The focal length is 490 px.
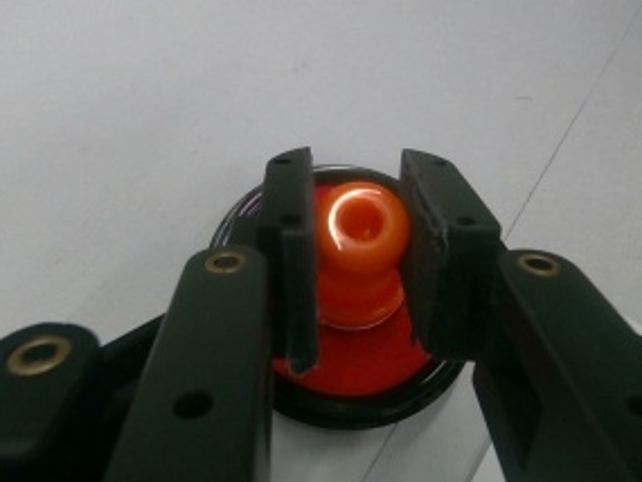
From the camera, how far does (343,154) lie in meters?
0.150

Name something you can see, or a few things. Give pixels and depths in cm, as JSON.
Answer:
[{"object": "orange knob", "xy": [359, 233], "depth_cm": 9.9}]

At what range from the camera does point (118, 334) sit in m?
0.117

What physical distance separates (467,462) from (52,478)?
3.69 inches

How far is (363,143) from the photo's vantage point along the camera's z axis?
0.502ft

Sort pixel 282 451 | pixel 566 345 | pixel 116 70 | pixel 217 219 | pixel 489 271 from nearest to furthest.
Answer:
1. pixel 566 345
2. pixel 489 271
3. pixel 282 451
4. pixel 217 219
5. pixel 116 70

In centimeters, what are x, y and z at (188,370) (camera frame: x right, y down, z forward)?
(-1.4, 1.4, 5.3)

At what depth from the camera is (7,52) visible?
0.153m

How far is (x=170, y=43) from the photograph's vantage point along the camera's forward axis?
16.3 centimetres

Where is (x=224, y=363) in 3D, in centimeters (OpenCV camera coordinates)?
(-1.1, 1.4, 5.4)

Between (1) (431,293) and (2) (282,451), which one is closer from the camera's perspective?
(1) (431,293)

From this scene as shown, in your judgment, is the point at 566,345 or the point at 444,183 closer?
the point at 566,345

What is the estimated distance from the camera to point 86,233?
0.420 feet

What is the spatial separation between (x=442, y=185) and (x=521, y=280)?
27mm

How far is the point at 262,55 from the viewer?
16.5cm

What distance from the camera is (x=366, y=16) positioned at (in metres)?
0.180

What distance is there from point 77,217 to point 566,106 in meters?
0.163

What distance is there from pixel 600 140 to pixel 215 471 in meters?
0.170
